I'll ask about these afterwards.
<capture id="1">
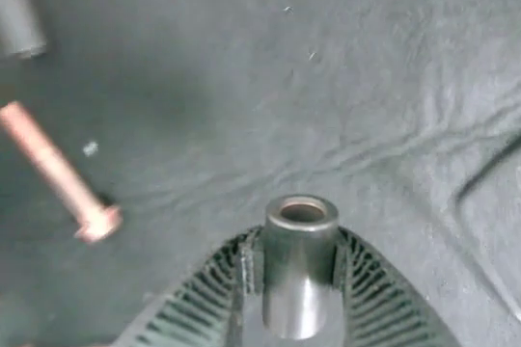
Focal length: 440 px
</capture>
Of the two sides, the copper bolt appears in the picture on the left.
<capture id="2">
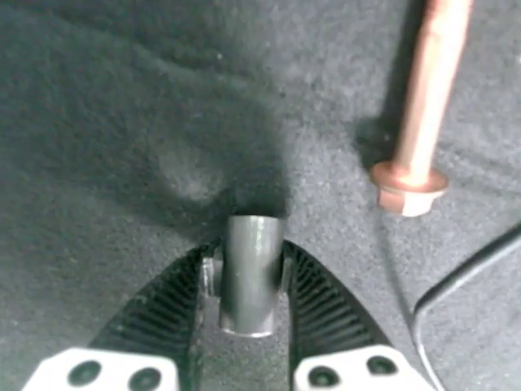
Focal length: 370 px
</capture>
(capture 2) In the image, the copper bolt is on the right.
